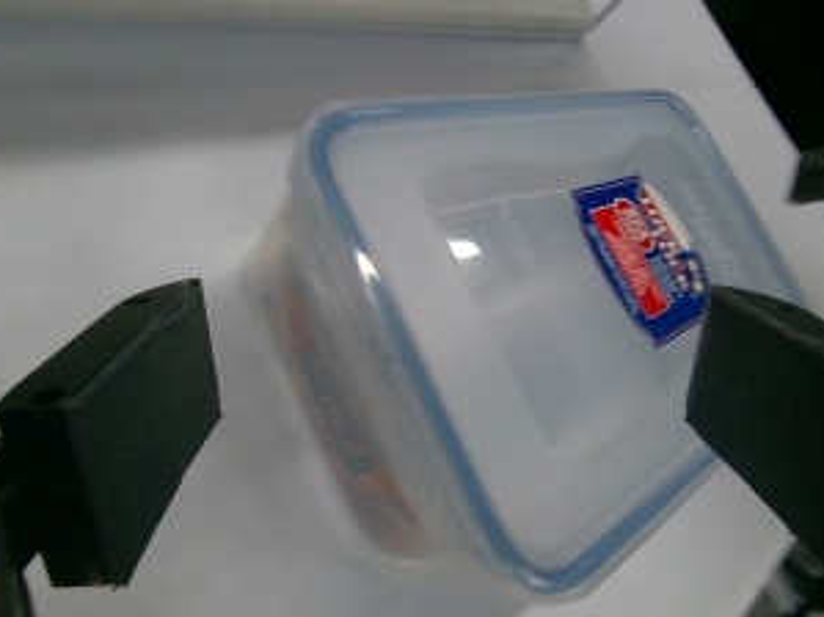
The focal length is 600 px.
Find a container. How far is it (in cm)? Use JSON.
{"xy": [508, 235], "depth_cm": 15.5}
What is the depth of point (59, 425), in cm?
6.5
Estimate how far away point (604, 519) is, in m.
0.139
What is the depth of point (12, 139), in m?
0.167
